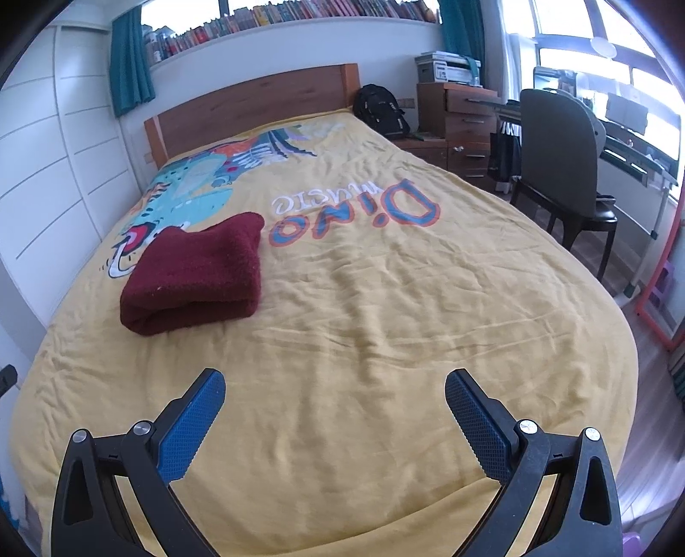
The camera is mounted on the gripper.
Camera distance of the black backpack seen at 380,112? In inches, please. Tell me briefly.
Estimated at 55.5 in.
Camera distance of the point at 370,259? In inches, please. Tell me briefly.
Estimated at 15.8 in.
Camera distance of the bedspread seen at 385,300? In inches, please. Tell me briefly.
Estimated at 13.3 in.
